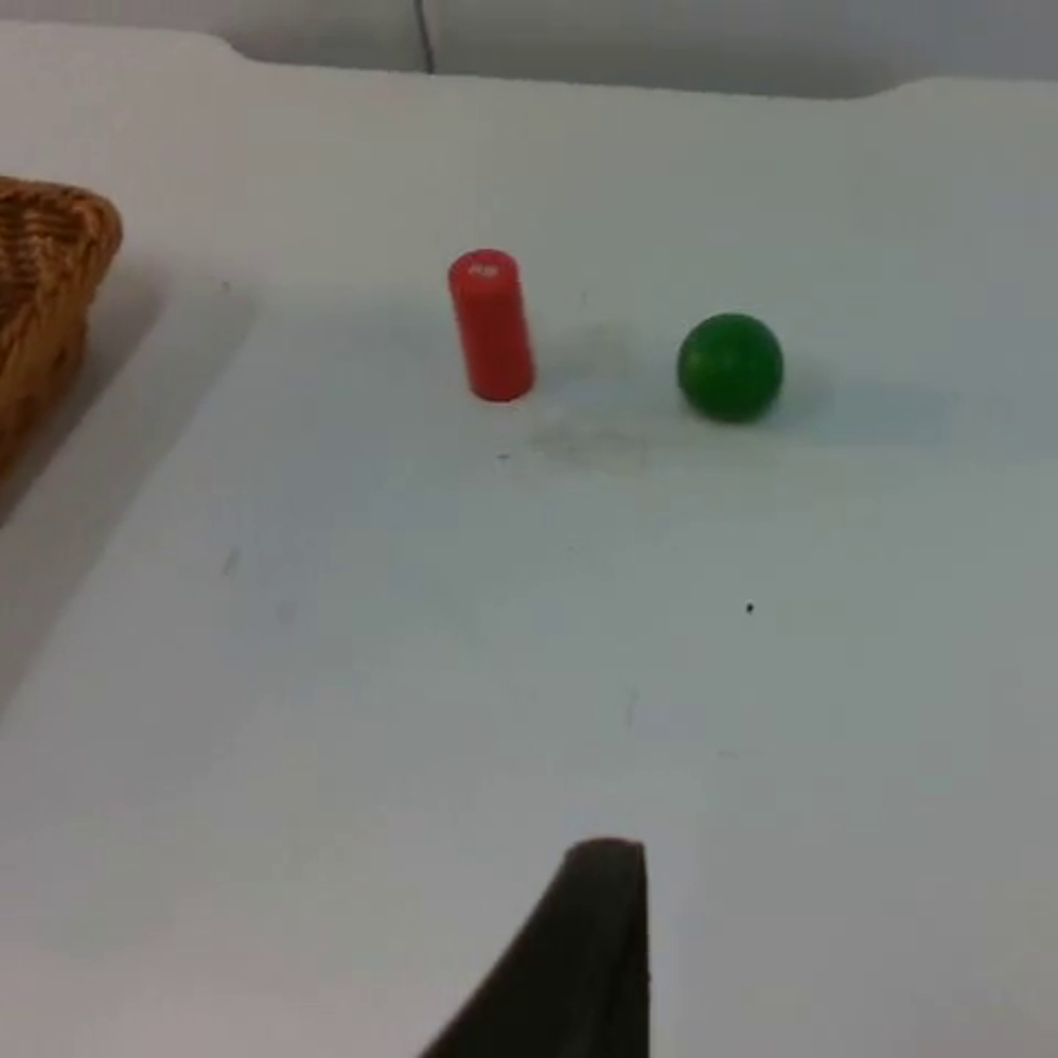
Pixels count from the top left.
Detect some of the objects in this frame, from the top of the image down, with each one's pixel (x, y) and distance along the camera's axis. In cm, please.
red cylinder: [486, 289], 53.6 cm
green ball: [730, 366], 54.0 cm

